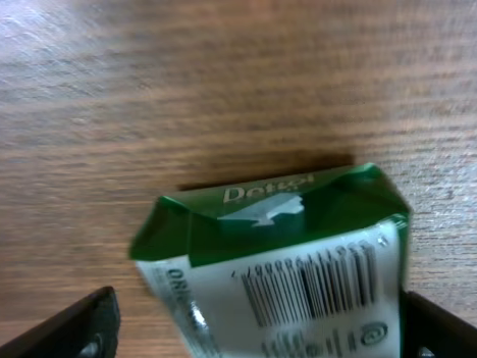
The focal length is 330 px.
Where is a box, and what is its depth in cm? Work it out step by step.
Location: (269, 256)
Opposite edges: (138, 266), (404, 264)
Size in pixels = √((404 - 138)² + (266 - 264)²) = 266 px
True size ≈ 5.2 cm
Distance from the camera = focal length × true size / size in pixels = 330 × 5.2 / 266 = 6.5 cm
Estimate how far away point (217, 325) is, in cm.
6.9
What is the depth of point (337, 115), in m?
0.078
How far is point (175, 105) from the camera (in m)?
0.077
